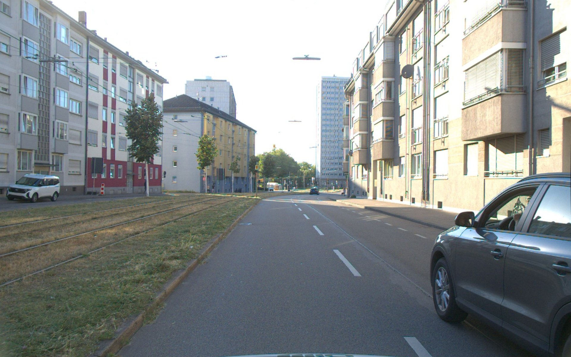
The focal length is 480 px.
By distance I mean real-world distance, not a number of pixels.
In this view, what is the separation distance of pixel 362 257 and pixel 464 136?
38.4 ft

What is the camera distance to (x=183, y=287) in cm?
700

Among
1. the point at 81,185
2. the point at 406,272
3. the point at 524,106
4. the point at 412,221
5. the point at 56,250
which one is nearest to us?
the point at 406,272

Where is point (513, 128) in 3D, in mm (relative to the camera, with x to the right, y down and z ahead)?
(7549, -1510, 16222)

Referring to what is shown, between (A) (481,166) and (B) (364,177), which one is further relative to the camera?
(B) (364,177)

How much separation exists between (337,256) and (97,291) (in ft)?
16.4

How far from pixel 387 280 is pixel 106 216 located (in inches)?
602

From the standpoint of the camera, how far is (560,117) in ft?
46.9

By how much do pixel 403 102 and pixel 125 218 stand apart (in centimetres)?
2071

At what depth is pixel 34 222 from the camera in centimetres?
1608

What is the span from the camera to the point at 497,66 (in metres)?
16.7

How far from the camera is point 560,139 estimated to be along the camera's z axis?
1429cm

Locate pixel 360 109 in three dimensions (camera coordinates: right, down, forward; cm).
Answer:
(667, -597, 4572)

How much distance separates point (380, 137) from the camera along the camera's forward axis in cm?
3613

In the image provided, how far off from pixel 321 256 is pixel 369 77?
37.2 meters

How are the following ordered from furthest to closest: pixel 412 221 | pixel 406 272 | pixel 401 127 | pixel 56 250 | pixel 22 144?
pixel 22 144
pixel 401 127
pixel 412 221
pixel 56 250
pixel 406 272

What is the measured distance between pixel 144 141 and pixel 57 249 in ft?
94.5

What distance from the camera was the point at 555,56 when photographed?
48.6 ft

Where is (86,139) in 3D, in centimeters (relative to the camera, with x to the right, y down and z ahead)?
(-2054, -348, 4832)

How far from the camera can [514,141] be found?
17.3 meters

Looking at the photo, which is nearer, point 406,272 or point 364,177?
point 406,272

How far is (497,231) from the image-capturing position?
13.9 ft

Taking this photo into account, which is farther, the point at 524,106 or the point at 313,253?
the point at 524,106
